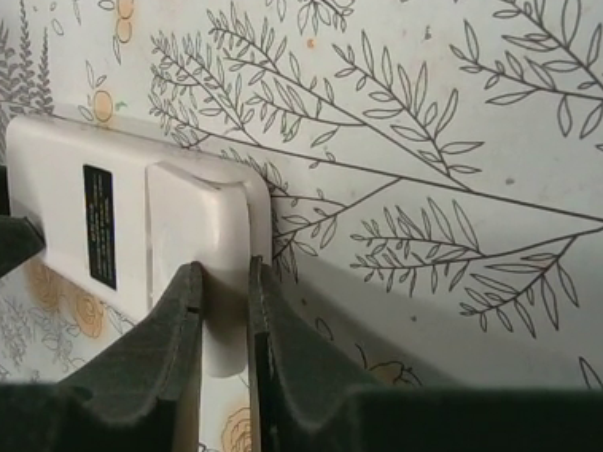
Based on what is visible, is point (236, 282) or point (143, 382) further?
point (236, 282)

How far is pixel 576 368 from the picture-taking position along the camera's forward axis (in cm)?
11.3

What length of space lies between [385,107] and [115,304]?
10.7 centimetres

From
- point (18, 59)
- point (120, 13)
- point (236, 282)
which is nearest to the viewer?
point (236, 282)

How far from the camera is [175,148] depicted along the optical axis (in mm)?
173

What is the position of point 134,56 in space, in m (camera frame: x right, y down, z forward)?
(-0.052, -0.053, 0.189)

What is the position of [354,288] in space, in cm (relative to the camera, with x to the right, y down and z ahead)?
(1.2, 1.4, 14.4)

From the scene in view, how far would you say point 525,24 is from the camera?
10.7cm

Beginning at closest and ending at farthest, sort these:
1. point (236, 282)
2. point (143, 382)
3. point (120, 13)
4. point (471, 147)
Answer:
point (143, 382) → point (471, 147) → point (236, 282) → point (120, 13)

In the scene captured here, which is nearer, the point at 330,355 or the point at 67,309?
the point at 330,355

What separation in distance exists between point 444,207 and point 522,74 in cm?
2.9

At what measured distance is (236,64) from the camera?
0.518ft

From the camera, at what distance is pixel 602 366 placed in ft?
0.36

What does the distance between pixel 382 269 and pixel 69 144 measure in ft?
0.36

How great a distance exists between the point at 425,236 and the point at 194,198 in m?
0.05

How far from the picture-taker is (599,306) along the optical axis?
0.11 metres

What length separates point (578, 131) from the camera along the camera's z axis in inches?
4.14

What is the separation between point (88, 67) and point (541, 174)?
0.16 meters

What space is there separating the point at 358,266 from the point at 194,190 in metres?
0.04

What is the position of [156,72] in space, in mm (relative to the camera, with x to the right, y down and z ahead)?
(-43, -46, 182)

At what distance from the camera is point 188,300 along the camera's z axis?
11.8 cm

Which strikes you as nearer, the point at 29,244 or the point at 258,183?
the point at 258,183

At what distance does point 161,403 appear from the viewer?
71 millimetres
